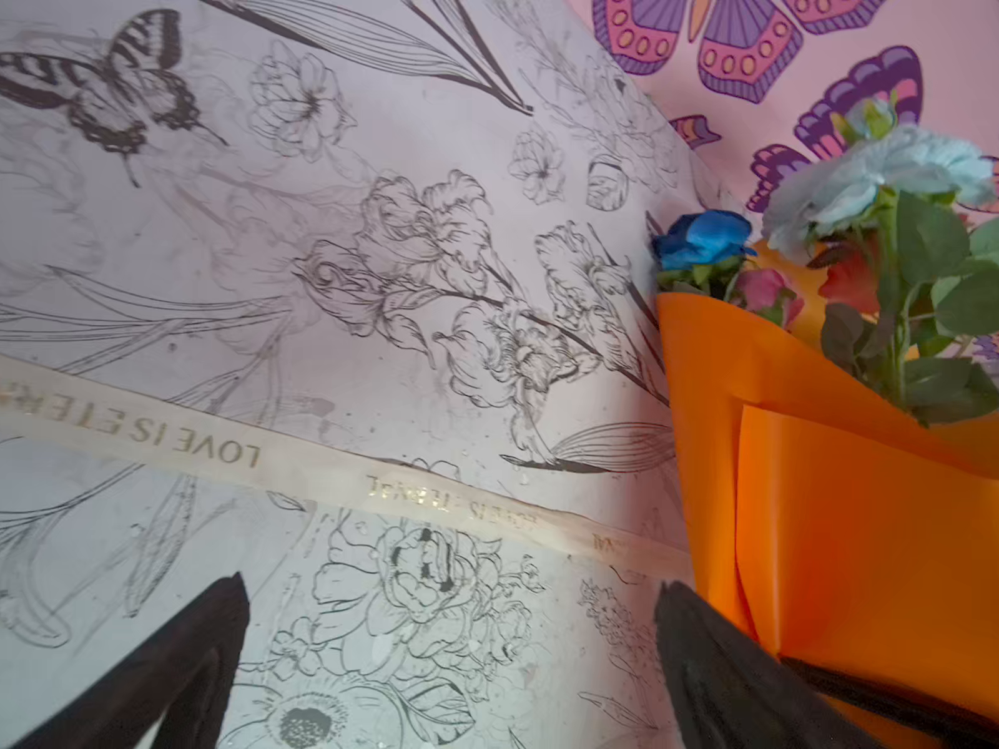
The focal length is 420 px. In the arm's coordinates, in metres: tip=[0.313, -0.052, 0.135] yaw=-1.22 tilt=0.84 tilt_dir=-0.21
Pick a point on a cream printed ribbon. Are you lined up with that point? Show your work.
Cream printed ribbon: pixel (57, 414)
Spot straight below the gripper: (308, 534)
Offset right in the image ≈ -0.097 m
Offset up in the image ≈ 0.048 m
Image right, in the arm's axes = (cos(yaw), sin(yaw)) = (cos(-1.22), sin(-1.22)) = (0.344, -0.939)
Image up, in the arm's axes = (-sin(yaw), cos(yaw)) = (0.939, 0.344)
Move = offset right * image right + offset up * image up = -0.097 * (0.344, -0.939) + 0.048 * (0.939, 0.344) = (0.012, 0.108) m
New position = tip + move = (0.313, -0.052) + (0.012, 0.108) = (0.325, 0.056) m
Distance to move = sqrt(0.012^2 + 0.108^2) = 0.109 m
Lined up (within 0.02 m)? 0.109 >= 0.02, so no
